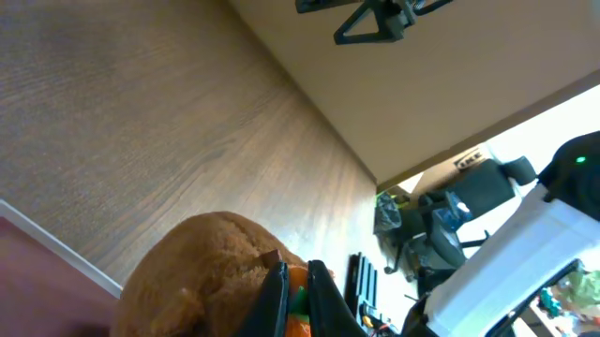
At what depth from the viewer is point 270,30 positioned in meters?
0.755

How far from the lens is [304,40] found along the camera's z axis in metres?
0.751

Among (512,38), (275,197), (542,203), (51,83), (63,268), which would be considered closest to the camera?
(63,268)

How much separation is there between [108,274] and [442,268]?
2344mm

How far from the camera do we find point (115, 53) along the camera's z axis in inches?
15.97

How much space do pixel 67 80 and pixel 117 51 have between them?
0.097 meters

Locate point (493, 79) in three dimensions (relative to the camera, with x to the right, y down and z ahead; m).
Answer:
(0.448, -0.211, 0.702)

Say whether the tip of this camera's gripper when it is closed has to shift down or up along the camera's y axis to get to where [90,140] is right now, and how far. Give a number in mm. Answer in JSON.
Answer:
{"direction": "up", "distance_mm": 64}

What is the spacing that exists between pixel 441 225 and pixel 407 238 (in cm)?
29.2

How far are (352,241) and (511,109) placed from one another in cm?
50.5

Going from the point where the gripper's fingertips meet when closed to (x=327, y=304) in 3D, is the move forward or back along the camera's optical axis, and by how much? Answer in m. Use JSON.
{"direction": "back", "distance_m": 0.030}

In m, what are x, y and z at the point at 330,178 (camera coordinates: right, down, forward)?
(0.067, 0.020, 0.690)

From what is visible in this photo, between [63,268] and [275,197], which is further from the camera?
[275,197]

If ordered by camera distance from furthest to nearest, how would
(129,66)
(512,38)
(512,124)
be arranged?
1. (512,124)
2. (512,38)
3. (129,66)

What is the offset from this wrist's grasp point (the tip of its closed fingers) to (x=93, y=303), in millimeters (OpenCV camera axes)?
(-175, 80, 160)

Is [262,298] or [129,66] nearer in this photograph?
[262,298]

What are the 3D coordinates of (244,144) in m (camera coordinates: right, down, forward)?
(-0.096, -0.042, 0.518)

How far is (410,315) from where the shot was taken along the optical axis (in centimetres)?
39.1

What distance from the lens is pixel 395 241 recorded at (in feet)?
7.603

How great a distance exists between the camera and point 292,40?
757 mm

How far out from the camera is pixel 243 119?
1.811ft

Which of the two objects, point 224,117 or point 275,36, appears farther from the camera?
point 275,36

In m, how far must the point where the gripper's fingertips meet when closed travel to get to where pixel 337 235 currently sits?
0.518

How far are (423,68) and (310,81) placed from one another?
0.908 ft

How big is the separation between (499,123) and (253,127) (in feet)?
1.984

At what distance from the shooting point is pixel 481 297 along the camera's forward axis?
331 mm

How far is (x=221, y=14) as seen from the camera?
26.89 inches
